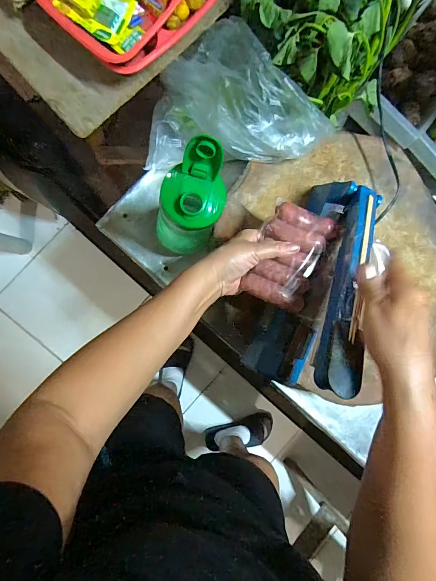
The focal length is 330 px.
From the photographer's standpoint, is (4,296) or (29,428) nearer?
(29,428)

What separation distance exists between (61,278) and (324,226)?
1.063m

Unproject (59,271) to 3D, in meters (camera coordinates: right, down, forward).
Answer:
(-0.576, -0.069, 1.209)

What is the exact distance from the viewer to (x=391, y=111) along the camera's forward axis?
513 mm

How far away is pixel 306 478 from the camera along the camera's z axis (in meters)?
1.236

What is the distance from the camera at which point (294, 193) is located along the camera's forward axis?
52.4cm

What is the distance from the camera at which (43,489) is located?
0.718 feet

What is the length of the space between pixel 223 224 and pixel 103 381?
290 mm

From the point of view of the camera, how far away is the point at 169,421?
633 mm

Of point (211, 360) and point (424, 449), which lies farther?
point (211, 360)

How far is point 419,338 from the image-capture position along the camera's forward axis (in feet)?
0.943

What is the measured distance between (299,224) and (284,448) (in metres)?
1.102

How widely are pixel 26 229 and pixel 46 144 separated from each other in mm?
290

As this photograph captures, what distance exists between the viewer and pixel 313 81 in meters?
0.469

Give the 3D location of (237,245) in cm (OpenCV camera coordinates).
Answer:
(2.4, -5.5, 40.4)

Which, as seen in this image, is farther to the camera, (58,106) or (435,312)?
(435,312)

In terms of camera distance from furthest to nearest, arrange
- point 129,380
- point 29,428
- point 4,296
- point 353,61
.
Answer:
1. point 4,296
2. point 353,61
3. point 129,380
4. point 29,428

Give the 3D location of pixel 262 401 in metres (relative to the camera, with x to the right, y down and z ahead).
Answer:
(0.173, 0.427, 1.282)

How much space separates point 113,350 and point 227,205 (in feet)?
0.920

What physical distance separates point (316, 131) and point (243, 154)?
10.9 cm

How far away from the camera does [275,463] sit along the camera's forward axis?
1278mm

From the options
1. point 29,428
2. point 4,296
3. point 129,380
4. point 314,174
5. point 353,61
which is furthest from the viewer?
point 4,296

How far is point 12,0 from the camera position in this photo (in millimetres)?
391
